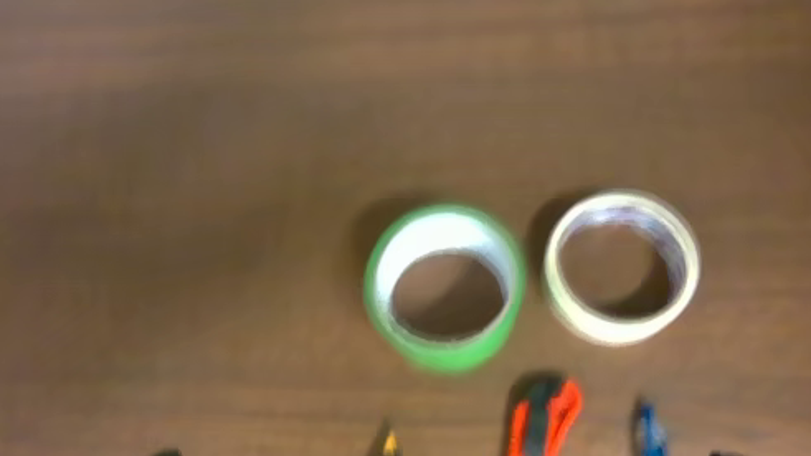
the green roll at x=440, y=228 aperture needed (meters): 0.087
